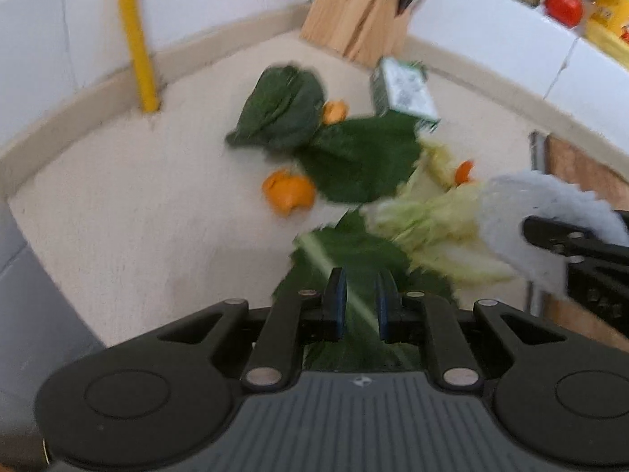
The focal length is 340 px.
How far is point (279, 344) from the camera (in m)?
0.071
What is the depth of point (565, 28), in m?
0.411
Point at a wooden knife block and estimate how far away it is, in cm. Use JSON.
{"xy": [352, 17], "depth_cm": 43.0}
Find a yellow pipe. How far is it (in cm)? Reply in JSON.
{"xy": [124, 7], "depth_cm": 22.1}
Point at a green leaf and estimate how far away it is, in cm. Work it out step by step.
Position in the image: (355, 160)
Opposite edges: (304, 169), (420, 150)
Span in pixels = √((420 - 304)² + (169 - 150)²) = 118 px
Real span ≈ 10.0 cm
Distance from the camera = focal length × real span / span in pixels = 340 × 10.0 / 118 = 28.8 cm
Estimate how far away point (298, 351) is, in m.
0.073
